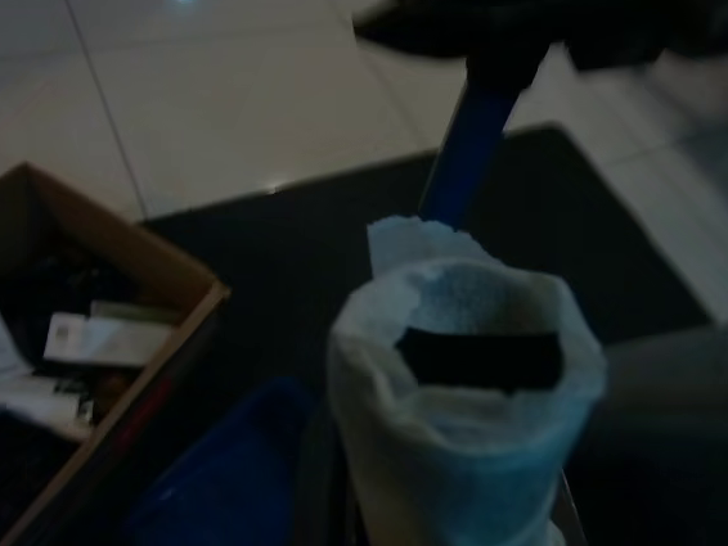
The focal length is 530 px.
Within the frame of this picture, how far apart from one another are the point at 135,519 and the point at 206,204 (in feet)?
1.377

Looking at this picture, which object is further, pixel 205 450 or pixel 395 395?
pixel 205 450

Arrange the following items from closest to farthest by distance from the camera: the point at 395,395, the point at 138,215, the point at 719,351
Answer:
the point at 395,395 < the point at 719,351 < the point at 138,215

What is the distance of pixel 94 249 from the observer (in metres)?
0.616

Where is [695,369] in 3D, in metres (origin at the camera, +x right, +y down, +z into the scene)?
(0.196, 0.057, 0.297)

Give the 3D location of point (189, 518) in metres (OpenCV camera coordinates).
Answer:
(-0.185, 0.261, 0.548)

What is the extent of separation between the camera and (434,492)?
0.222ft

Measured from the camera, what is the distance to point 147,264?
0.580 metres

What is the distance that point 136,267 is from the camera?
0.599m

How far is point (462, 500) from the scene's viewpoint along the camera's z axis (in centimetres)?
6.7

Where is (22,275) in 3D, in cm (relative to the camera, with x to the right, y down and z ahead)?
(-38.7, 0.3, 59.0)

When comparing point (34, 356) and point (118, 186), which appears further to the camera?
point (118, 186)

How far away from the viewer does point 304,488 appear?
7.6cm

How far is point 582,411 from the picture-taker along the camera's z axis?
7.6 cm

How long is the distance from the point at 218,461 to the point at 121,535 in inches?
4.45

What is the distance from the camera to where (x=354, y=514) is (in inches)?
2.94

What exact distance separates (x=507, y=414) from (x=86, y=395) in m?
0.567

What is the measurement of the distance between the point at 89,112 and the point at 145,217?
0.736 feet

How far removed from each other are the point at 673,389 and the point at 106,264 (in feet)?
1.946

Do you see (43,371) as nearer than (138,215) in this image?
Yes

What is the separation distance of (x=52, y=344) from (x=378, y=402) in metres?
0.566

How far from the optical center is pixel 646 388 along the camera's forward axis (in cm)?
31.8

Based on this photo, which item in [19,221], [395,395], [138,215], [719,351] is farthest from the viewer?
[138,215]
